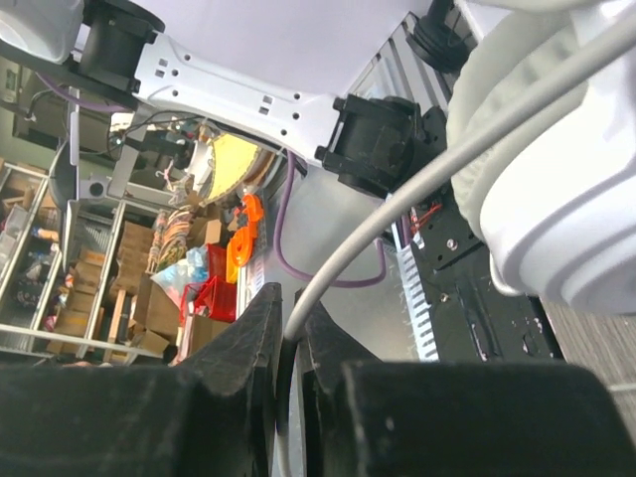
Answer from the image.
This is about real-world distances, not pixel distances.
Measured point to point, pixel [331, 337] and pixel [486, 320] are 322 millimeters apart.
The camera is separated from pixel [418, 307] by 456 millimeters.
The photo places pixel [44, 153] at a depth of 3638 millimeters.
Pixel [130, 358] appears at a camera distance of 3172 millimeters.
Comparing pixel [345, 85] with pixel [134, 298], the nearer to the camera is pixel [345, 85].
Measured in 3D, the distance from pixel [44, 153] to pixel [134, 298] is 1565 millimeters.
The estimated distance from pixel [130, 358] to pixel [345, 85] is 3077 millimeters.
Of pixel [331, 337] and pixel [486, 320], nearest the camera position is pixel [331, 337].
